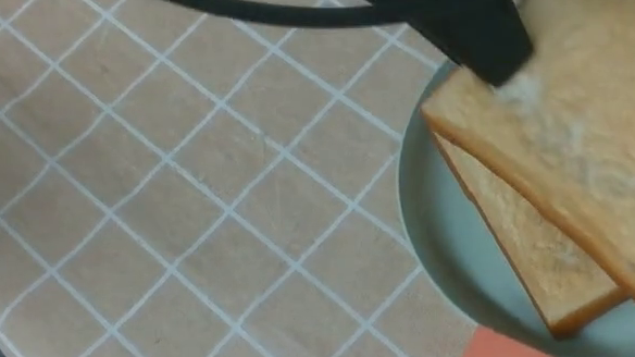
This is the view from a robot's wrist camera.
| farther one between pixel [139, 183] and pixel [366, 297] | Pixel [139, 183]. |
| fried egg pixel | Not in this picture. |
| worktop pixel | [165, 307] |
